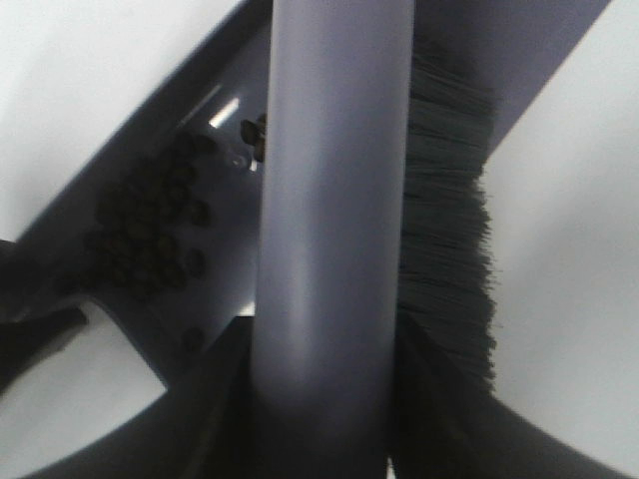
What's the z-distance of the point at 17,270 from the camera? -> roughly 222mm
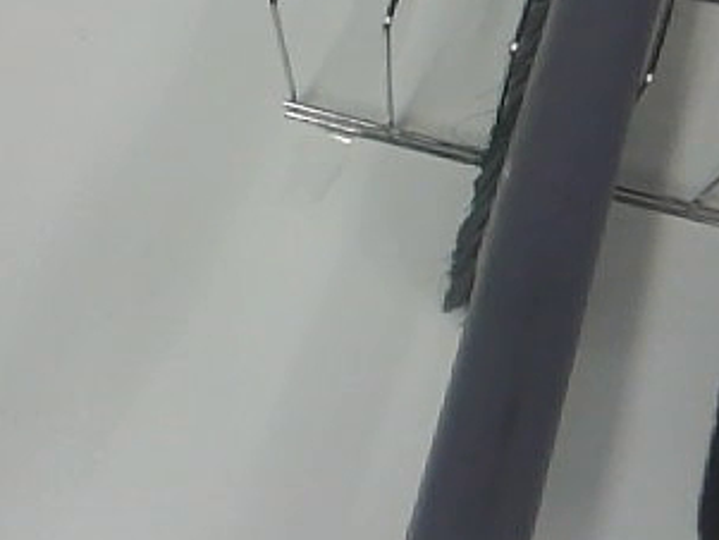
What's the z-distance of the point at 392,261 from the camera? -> roughly 436mm
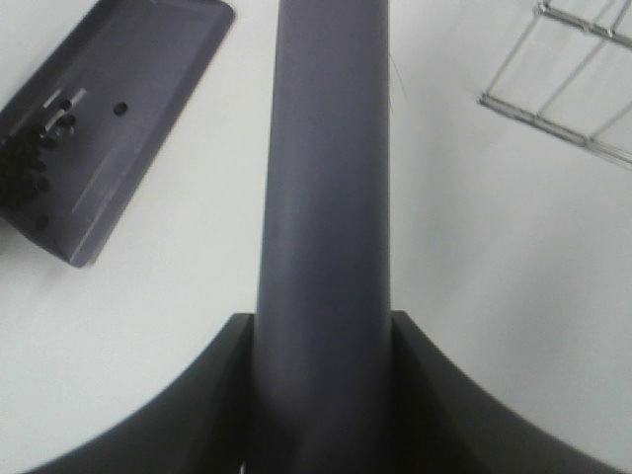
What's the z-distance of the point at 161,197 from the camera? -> roughly 363mm
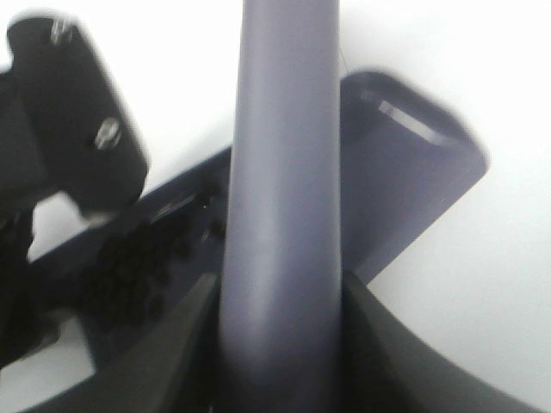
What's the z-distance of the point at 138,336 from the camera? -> roughly 219mm
